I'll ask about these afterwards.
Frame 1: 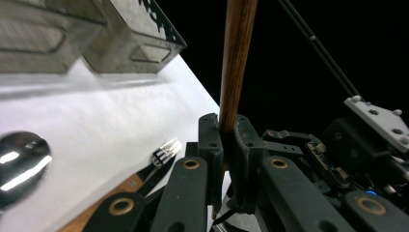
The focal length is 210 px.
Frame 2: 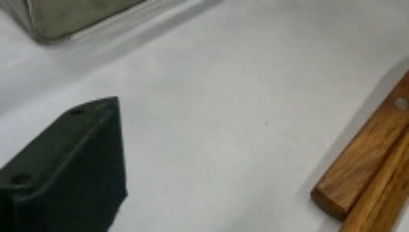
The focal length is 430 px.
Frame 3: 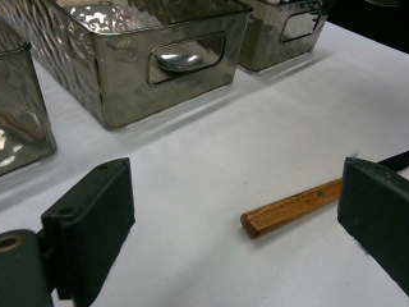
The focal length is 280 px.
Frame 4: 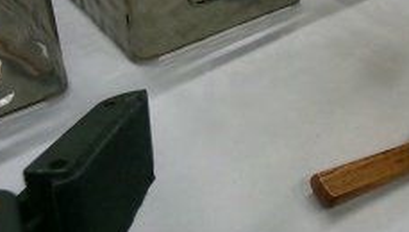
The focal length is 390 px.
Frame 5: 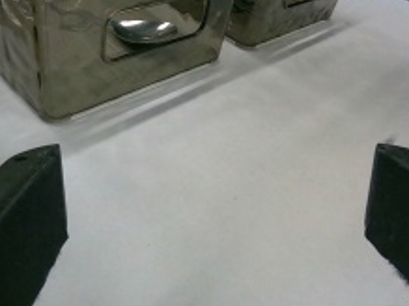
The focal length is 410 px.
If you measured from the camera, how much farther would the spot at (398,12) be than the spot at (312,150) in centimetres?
22.2
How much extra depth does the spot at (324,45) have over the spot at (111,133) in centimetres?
14.3
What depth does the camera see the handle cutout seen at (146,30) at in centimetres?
24.9
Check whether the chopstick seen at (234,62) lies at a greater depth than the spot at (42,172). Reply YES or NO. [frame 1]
NO
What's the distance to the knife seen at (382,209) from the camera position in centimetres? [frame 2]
15.4
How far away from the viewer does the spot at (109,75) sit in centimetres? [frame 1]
28.3
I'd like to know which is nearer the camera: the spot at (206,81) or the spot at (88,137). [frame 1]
spot at (88,137)
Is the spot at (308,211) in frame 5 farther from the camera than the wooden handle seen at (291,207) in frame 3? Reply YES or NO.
YES
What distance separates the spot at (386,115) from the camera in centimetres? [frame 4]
21.9
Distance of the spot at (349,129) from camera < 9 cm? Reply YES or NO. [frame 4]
NO
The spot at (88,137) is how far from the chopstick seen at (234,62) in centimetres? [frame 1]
18.5
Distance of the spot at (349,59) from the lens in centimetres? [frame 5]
36.5
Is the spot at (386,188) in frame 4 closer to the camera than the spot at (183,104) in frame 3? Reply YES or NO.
YES
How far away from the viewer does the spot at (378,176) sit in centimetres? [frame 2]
16.4
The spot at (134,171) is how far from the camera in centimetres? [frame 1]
22.2
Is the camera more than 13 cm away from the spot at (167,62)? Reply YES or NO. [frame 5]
YES
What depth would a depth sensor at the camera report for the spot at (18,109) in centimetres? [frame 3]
15.9
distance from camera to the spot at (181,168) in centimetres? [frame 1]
6.9
